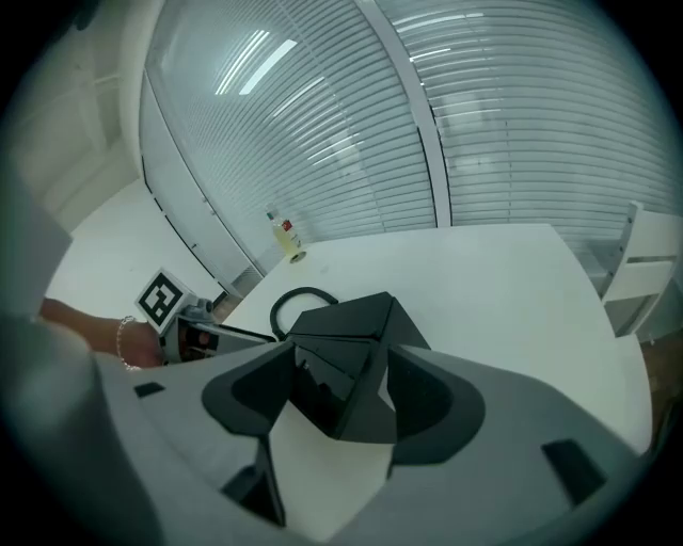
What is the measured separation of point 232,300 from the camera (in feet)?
7.608

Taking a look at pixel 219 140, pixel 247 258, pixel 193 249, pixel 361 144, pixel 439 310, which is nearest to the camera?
pixel 439 310

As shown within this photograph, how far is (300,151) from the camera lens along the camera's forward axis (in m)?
0.403

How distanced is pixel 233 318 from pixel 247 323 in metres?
0.089

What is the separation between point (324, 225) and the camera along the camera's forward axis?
56.1cm

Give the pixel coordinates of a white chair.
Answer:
(640, 278)

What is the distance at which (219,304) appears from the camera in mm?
2417

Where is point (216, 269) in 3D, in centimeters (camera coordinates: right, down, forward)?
(-163.9, -0.8, 178.5)

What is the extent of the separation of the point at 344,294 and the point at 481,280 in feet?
0.804

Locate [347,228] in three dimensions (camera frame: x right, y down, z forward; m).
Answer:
(0.017, -0.138, 0.530)

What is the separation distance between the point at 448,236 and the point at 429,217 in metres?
0.095

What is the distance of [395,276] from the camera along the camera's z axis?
298 mm

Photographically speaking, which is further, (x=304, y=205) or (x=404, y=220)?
(x=304, y=205)

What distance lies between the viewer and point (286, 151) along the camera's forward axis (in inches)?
16.39

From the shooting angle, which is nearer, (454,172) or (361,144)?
(454,172)

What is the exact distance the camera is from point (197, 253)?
6.018 ft

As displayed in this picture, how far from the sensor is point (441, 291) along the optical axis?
23.1 centimetres

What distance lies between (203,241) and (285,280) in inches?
60.26

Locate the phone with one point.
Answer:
(347, 351)
